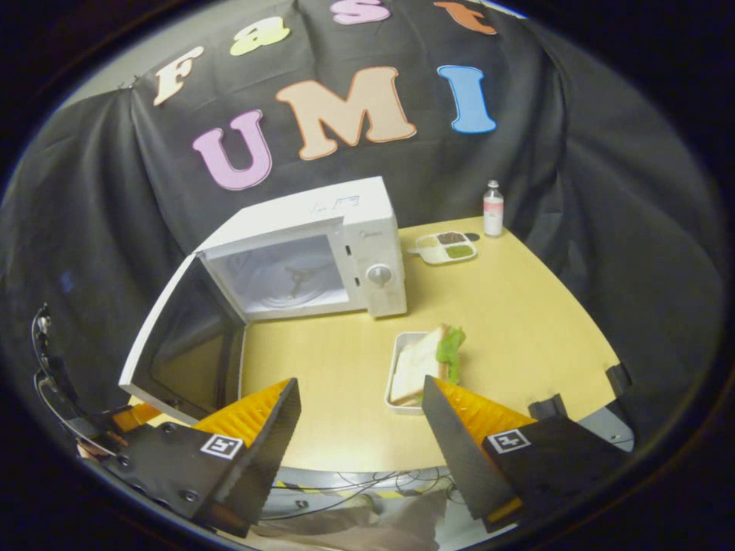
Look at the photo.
- What depth does the camera see the wooden table at x=517, y=321 at?
Options: 20.8 cm | 29.3 cm | 14.7 cm | 41.4 cm
- 41.4 cm
- Not the pixel distance, the real one: how far is the compartment plate at x=445, y=247 from the white microwave at x=372, y=229?
Options: 35.2 cm | 54.9 cm
- 35.2 cm
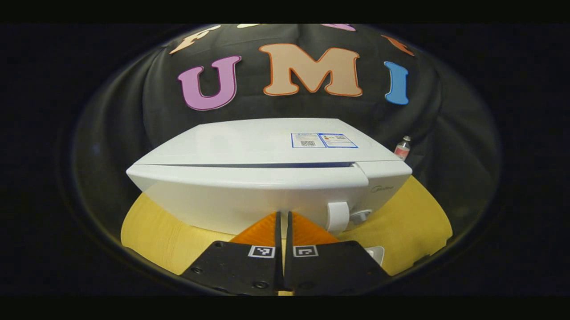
- What depth does the camera see the closed microwave oven at x=266, y=178 at?
Options: 22.3 cm | 39.1 cm | 12.7 cm | 7.3 cm
- 12.7 cm
- Not the pixel distance, the real one: how far is pixel x=332, y=179 from the closed microwave oven at x=266, y=178?
Options: 6.0 cm | 4.0 cm
- 6.0 cm
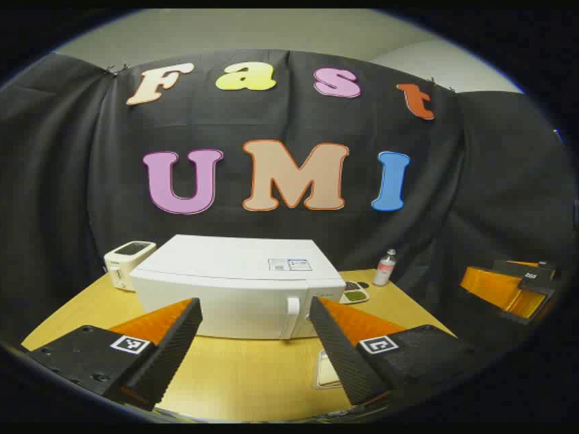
- What depth does the camera see the worktop at x=244, y=379 at?
Options: 18.3 cm | 64.9 cm | 27.9 cm | 42.6 cm
- 27.9 cm
- Not the pixel distance, the real one: how far is the worktop at x=244, y=379 from the small appliance at x=128, y=264?
Options: 30.7 cm | 43.7 cm
- 43.7 cm
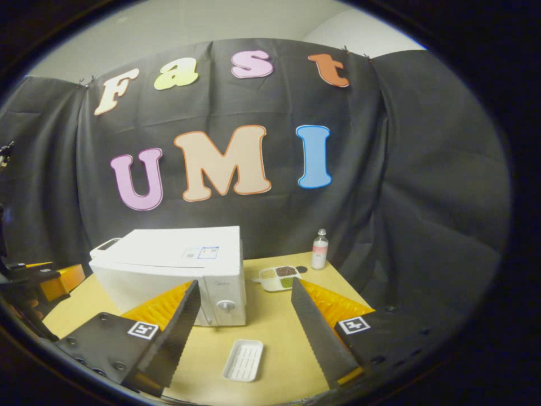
- What depth does the camera see the pink label at x=319, y=249 at?
Options: 26.3 cm | 66.0 cm | 41.7 cm
- 66.0 cm
- Not the pixel distance, the real one: how far is pixel x=183, y=168 from the round control knob at x=225, y=305?
Options: 105.0 cm | 58.3 cm | 341.2 cm | 189.3 cm
- 58.3 cm
